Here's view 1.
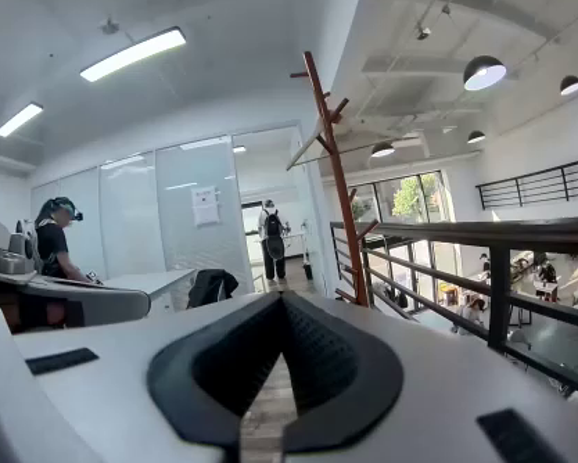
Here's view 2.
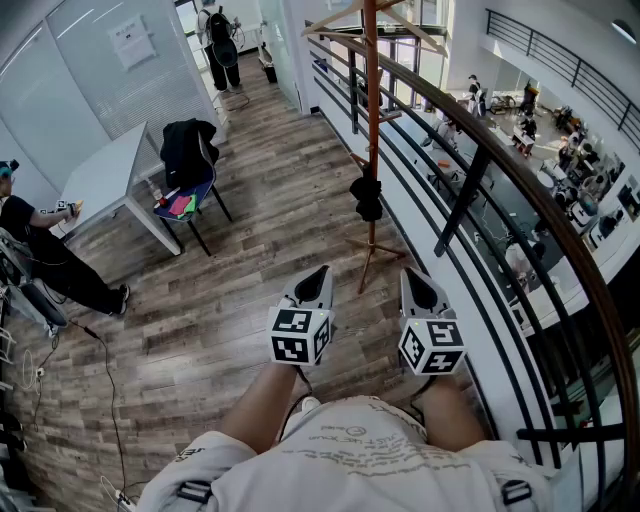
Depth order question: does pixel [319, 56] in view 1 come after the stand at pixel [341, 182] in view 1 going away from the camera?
Yes.
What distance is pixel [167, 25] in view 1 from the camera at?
1.4 m.
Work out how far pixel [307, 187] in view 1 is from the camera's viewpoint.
2.7 m.
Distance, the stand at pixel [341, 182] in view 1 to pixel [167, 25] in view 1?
2.7 m.
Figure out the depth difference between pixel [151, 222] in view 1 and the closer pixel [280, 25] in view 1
0.8 m.
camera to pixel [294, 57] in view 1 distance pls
2.4 m.
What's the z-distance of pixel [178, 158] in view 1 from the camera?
2.5 m.
